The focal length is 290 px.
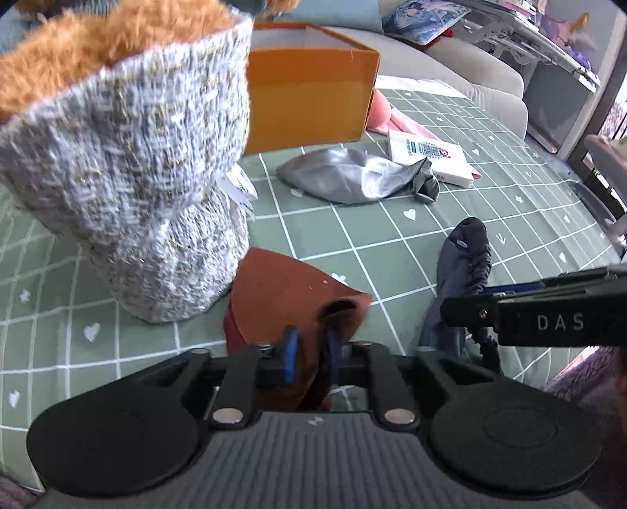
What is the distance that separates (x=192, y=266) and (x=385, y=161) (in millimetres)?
198

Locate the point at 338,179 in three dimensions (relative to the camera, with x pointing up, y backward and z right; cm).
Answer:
(6.9, -23.9, 2.0)

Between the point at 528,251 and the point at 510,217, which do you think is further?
the point at 510,217

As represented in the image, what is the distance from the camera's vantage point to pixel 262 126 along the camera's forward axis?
260 mm

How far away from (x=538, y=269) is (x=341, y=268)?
0.696ft

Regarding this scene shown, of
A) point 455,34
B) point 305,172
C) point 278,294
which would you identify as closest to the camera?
point 278,294

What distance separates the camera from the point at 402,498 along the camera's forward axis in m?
0.035

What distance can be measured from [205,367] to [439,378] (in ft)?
0.226

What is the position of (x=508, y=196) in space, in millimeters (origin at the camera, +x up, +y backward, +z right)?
(81, -301, 243)

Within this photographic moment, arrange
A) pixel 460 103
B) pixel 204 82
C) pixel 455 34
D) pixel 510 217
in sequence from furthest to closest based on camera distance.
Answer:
pixel 455 34 → pixel 460 103 → pixel 510 217 → pixel 204 82

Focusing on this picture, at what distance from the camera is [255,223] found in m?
0.231

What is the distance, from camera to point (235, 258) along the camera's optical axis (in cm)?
18.1

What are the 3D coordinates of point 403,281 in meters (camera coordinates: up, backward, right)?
(-0.015, -0.212, 0.066)

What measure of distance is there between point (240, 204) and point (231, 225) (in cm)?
1.6

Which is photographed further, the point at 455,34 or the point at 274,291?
the point at 455,34

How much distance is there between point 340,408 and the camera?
15.5 centimetres

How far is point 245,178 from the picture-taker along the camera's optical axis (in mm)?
174

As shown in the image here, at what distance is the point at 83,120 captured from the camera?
5.2 cm

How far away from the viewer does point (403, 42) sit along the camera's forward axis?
858mm

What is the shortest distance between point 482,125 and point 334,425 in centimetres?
55.9

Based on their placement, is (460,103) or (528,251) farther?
(460,103)

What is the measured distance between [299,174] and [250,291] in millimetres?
119

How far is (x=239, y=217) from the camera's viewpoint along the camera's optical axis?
0.176 metres
